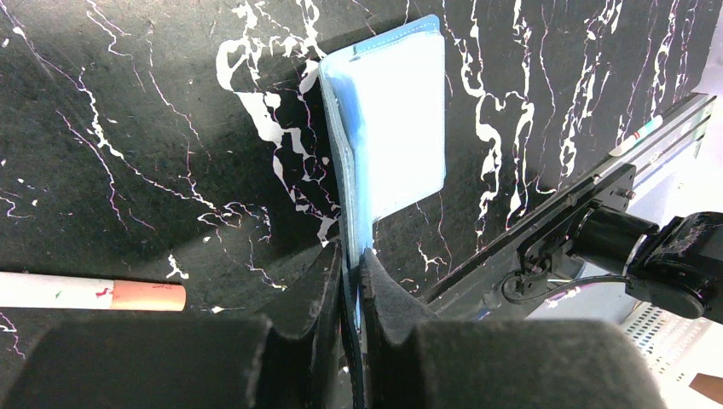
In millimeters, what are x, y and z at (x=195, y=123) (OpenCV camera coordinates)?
(-68, -36, 157)

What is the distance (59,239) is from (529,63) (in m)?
0.293

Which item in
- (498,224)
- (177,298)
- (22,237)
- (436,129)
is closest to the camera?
(22,237)

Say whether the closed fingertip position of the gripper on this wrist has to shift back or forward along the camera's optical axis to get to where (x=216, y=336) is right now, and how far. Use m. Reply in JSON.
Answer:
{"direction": "back", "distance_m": 0.117}

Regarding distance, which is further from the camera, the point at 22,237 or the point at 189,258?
the point at 189,258

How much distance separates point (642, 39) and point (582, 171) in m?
0.129

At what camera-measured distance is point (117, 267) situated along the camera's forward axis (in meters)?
0.161

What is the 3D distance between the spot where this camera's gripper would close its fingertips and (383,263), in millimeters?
110

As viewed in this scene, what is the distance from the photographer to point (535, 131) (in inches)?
11.69

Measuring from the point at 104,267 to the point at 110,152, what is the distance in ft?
0.168

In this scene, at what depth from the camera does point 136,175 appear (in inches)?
5.97

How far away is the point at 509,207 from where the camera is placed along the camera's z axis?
31.7cm

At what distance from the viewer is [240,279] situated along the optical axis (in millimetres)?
198

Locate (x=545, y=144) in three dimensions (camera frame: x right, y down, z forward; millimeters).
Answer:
(162, -54, 311)

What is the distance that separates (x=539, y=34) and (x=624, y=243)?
223mm

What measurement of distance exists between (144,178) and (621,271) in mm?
404

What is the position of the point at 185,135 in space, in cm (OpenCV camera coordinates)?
(-7.2, -3.1, 15.6)

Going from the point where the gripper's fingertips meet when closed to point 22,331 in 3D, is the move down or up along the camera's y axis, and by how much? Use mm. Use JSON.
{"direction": "down", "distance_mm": 33}

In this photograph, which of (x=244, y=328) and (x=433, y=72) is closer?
(x=244, y=328)

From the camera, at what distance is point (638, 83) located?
0.363 m

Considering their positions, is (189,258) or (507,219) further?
(507,219)

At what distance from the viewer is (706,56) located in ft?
1.410

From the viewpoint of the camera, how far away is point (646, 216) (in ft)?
1.717

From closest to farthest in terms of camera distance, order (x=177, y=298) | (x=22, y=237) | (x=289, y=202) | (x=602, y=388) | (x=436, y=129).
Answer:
1. (x=602, y=388)
2. (x=22, y=237)
3. (x=177, y=298)
4. (x=289, y=202)
5. (x=436, y=129)

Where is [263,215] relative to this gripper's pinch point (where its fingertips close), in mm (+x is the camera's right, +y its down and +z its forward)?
(-45, -14, 42)

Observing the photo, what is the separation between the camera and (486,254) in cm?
32.6

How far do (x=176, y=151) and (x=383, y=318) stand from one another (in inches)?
4.87
